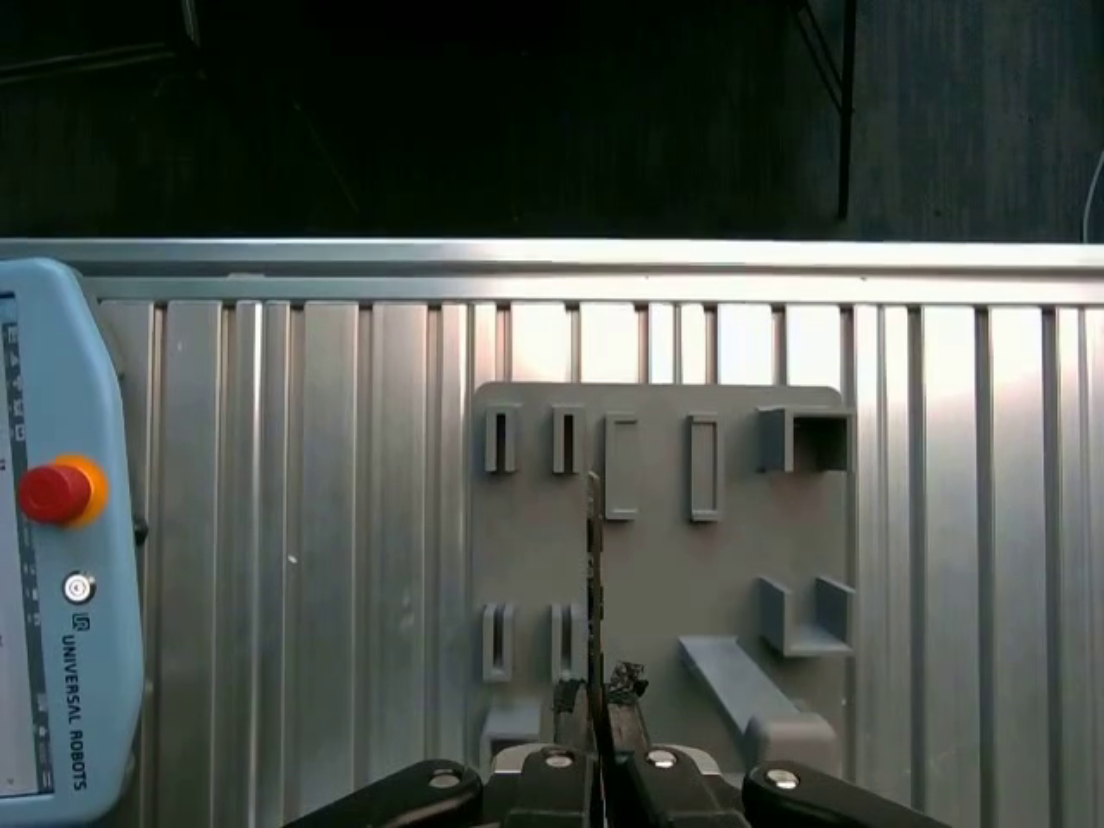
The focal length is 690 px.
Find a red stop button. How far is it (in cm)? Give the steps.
Position in the image: (56, 490)
Endpoints: (55, 463), (55, 523)
Apparent size = 523 − 463 = 60 px
Real size ≈ 3.0 cm
Depth = focal length × real size / apparent size = 690 × 3.0 / 60 = 34.5 cm
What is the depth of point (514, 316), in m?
0.39
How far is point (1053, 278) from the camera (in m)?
0.40
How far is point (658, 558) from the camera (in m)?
0.38
